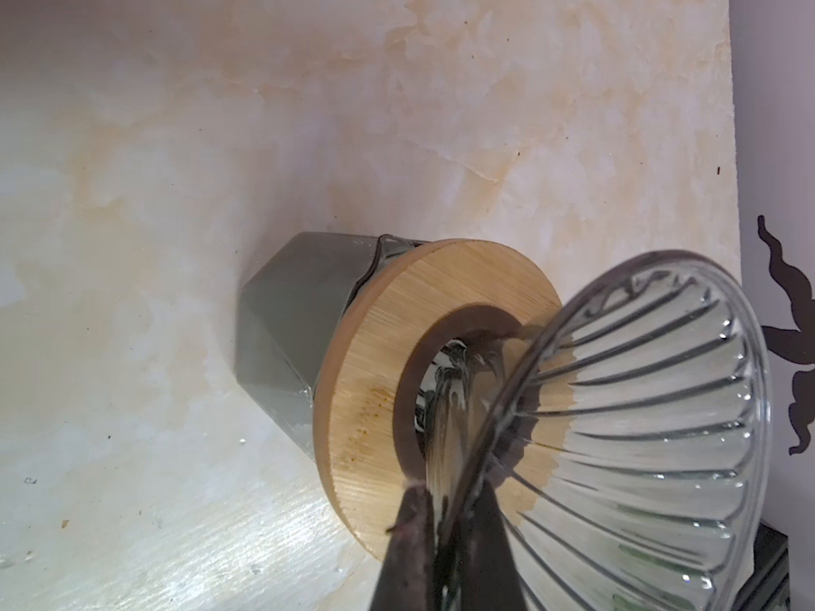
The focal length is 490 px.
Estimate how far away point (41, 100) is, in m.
0.176
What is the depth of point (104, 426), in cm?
18.9
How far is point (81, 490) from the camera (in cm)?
18.6
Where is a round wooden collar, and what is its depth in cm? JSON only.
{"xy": [459, 287], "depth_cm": 15.2}
